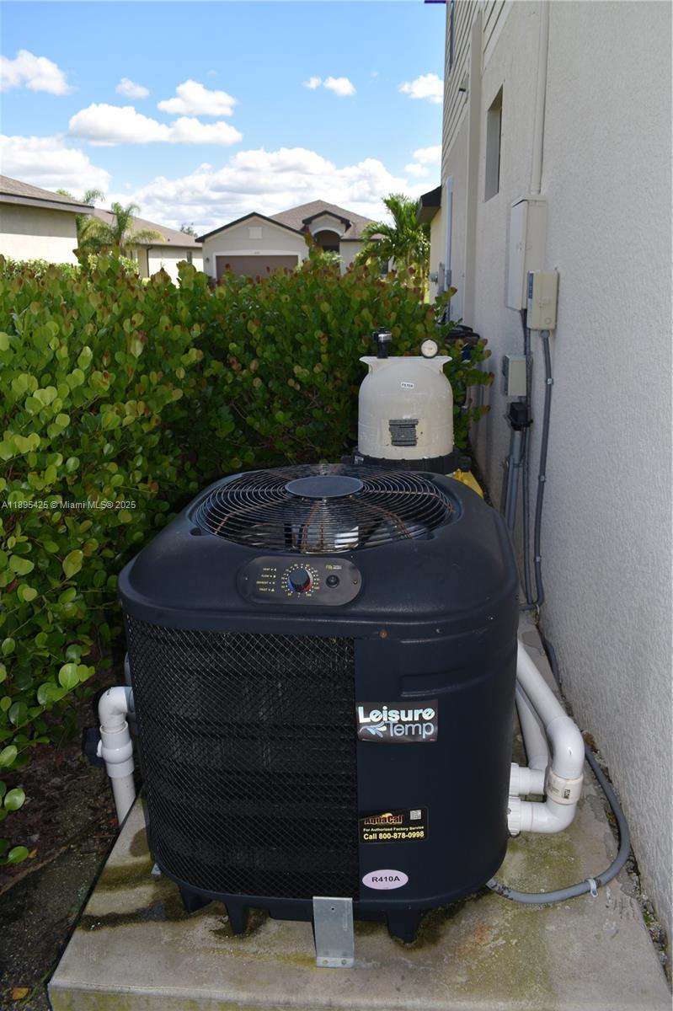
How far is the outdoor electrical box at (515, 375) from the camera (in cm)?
362.8
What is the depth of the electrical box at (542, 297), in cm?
294.0
